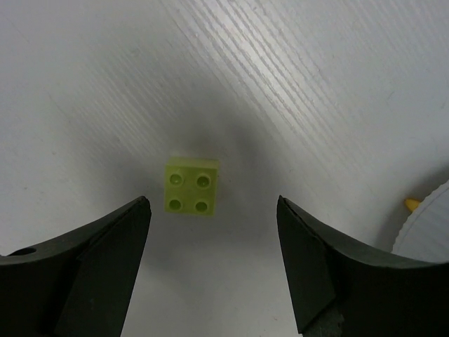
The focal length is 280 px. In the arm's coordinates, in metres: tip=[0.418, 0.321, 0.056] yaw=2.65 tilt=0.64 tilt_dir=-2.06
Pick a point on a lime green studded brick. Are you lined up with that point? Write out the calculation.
Lime green studded brick: at (191, 177)
Where the gripper would land if it went straight down: (214, 193)
Error right in the image ≈ -0.013 m
Error up in the image ≈ 0.010 m
Image right, in the arm's axes = (cos(yaw), sin(yaw)) = (cos(2.65), sin(2.65)) = (-0.882, 0.472)
Image up, in the arm's axes = (-sin(yaw), cos(yaw)) = (-0.472, -0.882)
Move = error right × image right + error up × image up = -0.013 × (-0.882, 0.472) + 0.010 × (-0.472, -0.882) = (0.007, -0.015) m
Goal = tip + move = (0.418, 0.321) + (0.007, -0.015) = (0.425, 0.306) m
Length of the move = √(0.007² + (-0.015)²) = 0.017 m
Lined up (within 0.02 m)? 0.017 < 0.02, so yes
